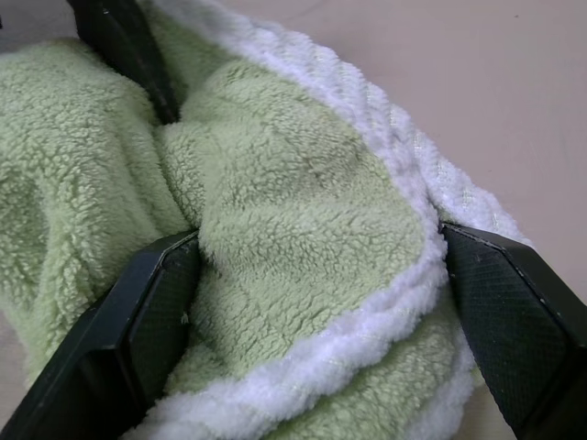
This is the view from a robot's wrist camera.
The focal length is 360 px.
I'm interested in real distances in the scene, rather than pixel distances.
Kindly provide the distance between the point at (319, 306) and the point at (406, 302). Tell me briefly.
1.8 centimeters
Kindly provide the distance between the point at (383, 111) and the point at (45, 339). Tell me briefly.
9.8 centimeters
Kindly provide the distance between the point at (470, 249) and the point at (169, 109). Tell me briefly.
8.9 centimeters
